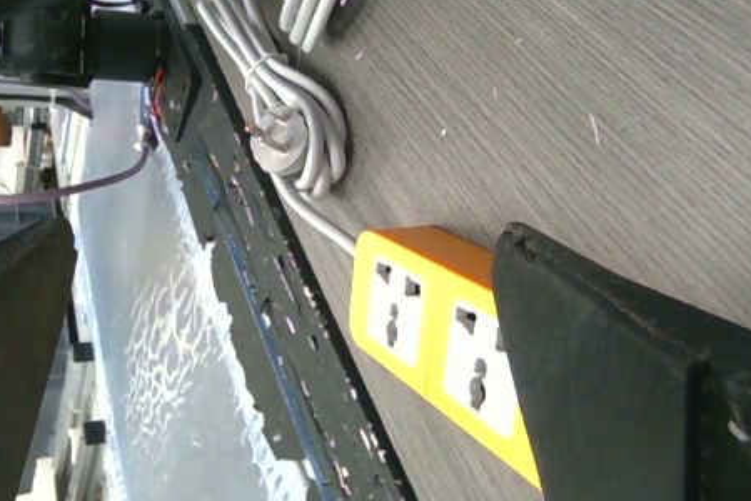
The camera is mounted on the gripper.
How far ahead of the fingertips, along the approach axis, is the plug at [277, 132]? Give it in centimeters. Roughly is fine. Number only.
16
